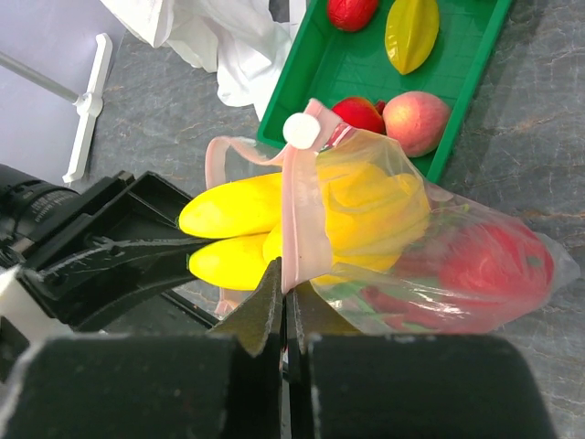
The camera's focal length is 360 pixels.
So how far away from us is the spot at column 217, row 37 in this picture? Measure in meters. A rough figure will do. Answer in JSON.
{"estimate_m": 0.55}
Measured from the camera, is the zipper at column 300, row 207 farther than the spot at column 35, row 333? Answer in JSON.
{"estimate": false}
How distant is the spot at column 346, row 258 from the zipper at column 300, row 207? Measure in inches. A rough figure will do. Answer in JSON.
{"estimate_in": 3}
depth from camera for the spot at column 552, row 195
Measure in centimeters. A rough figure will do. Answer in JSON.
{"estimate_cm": 37}
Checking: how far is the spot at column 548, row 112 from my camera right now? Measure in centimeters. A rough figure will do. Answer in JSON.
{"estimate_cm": 38}
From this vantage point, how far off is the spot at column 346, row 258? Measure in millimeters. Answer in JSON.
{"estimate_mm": 201}
